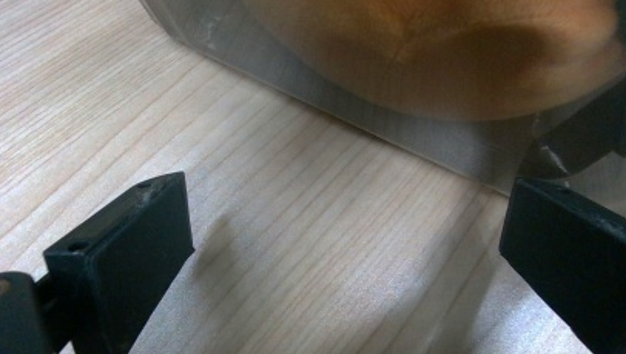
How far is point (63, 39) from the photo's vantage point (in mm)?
132

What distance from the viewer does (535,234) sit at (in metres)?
0.08

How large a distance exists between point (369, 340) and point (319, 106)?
0.251 ft

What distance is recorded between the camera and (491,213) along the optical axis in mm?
109

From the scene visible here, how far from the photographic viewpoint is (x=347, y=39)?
0.07 m

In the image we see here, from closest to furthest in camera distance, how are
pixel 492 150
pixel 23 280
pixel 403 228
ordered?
pixel 23 280
pixel 492 150
pixel 403 228

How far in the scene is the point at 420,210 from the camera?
0.11 metres

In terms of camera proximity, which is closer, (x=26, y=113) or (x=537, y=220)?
(x=537, y=220)

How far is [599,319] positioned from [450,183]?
0.181 ft

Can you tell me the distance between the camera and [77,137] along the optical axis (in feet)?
0.38

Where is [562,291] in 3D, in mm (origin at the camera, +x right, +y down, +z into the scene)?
(54, 25, 72)

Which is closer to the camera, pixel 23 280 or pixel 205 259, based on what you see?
pixel 23 280

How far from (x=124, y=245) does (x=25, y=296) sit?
0.02m

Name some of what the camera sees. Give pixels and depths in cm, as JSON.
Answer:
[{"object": "bin wall", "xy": [420, 137], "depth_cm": 9.3}]

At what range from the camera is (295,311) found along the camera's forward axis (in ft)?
0.32

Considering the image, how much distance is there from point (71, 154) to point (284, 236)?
0.08 meters

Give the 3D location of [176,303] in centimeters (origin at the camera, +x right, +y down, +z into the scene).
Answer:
(-4.0, 3.8, 9.8)

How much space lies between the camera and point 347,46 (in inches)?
2.93
